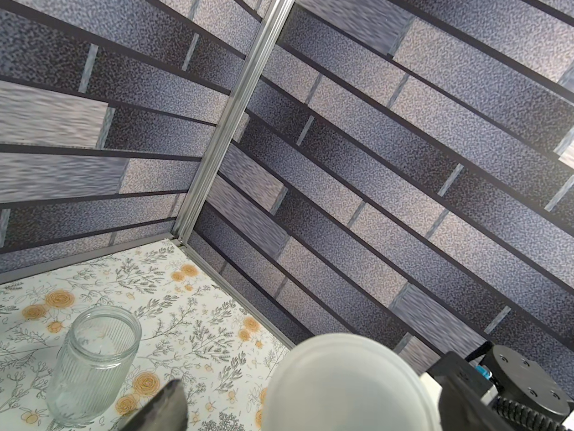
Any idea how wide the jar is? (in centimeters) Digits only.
7.8
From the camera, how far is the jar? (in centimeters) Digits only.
36.6
